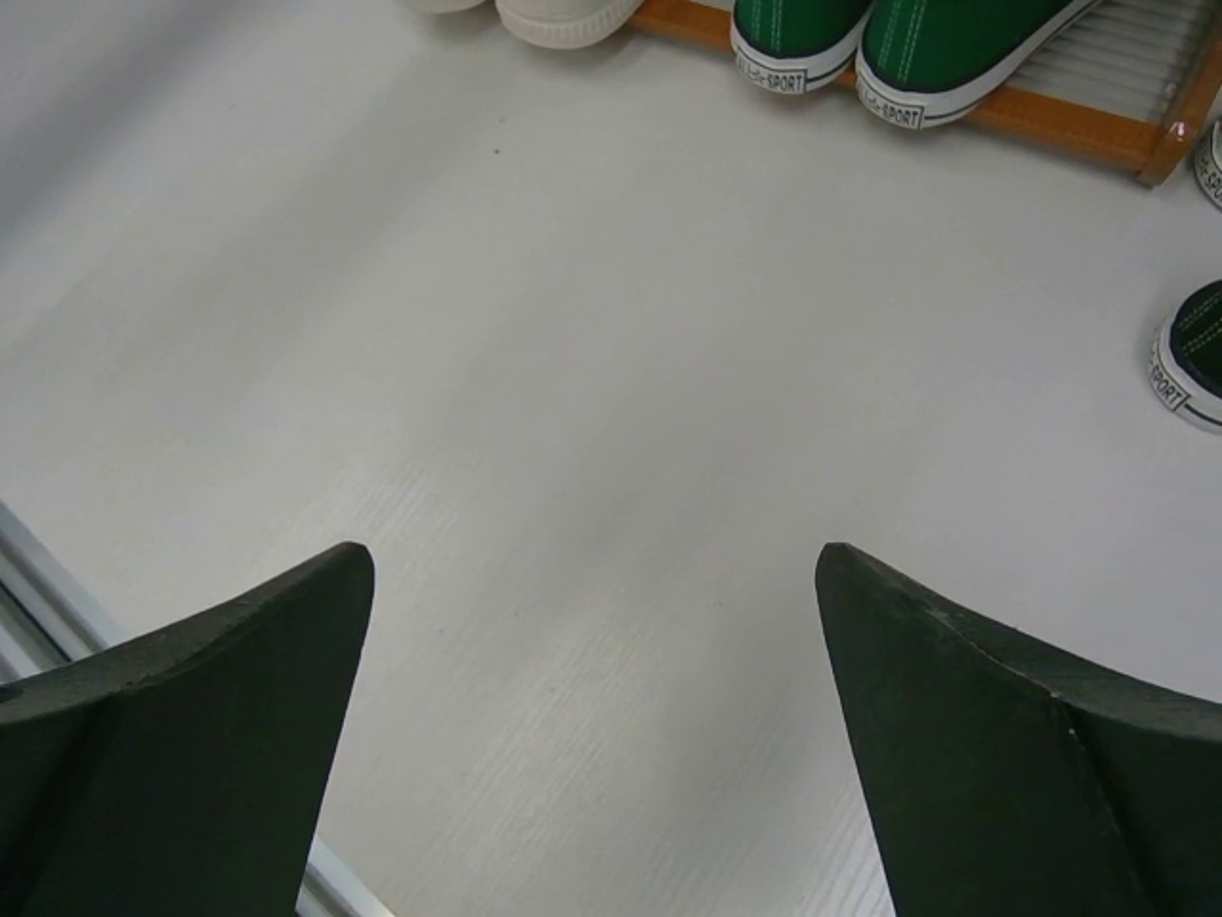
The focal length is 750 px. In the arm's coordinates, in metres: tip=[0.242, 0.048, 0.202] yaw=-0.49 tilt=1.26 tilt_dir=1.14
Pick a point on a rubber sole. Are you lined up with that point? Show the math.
Rubber sole: pixel (905, 109)
Going straight down, the gripper lands at: (668, 672)
Offset right in the image ≈ 0.125 m
Offset up in the image ≈ 0.254 m
Image right, in the arm's axes = (cos(yaw), sin(yaw)) = (cos(-0.49), sin(-0.49)) = (0.882, -0.471)
Image up, in the arm's axes = (-sin(yaw), cos(yaw)) = (0.471, 0.882)
Move = offset right * image right + offset up * image up = 0.125 * (0.882, -0.471) + 0.254 * (0.471, 0.882) = (0.230, 0.165) m
New position = tip + move = (0.242, 0.048) + (0.230, 0.165) = (0.472, 0.213) m
Distance to move = sqrt(0.230^2 + 0.165^2) = 0.283 m
Lined up (within 0.02 m)? 0.283 >= 0.02, so no
